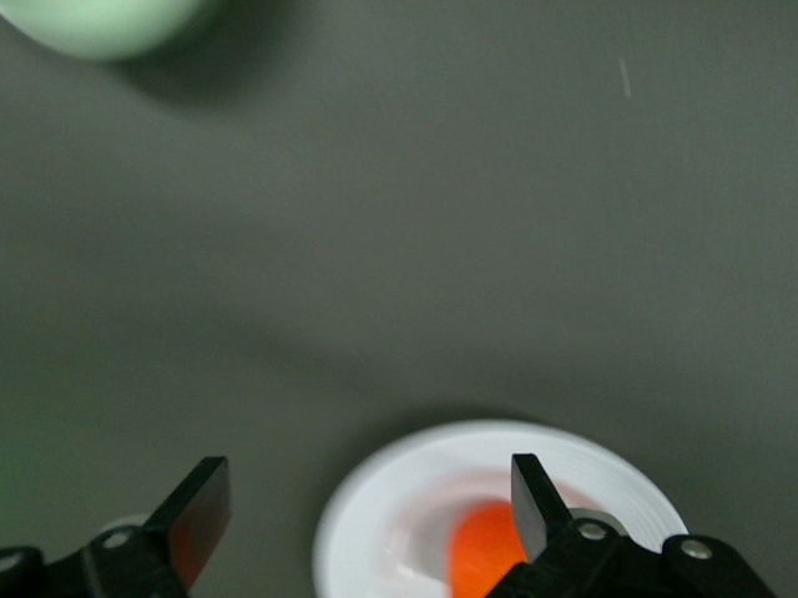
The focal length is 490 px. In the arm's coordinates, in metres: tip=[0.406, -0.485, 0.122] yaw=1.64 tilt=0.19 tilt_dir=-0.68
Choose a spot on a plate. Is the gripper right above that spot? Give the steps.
Plate: at (387, 522)
Where the gripper would land: (413, 359)
Gap right in the image ≈ -0.015 m
Gap up in the image ≈ -0.097 m
Image right, in the arm's axes = (cos(yaw), sin(yaw)) = (cos(1.64), sin(1.64)) = (-0.069, 0.998)
Image up, in the arm's axes = (-sin(yaw), cos(yaw)) = (-0.998, -0.069)
Move = gap right × image right + gap up × image up = -0.015 × (-0.069, 0.998) + (-0.097) × (-0.998, -0.069) = (0.098, -0.008) m
Goal = tip + move = (0.406, -0.485) + (0.098, -0.008) = (0.504, -0.493) m
Length of the move = √(0.098² + (-0.008)²) = 0.098 m
Lined up (within 0.02 m)? 0.098 ≥ 0.02, so no
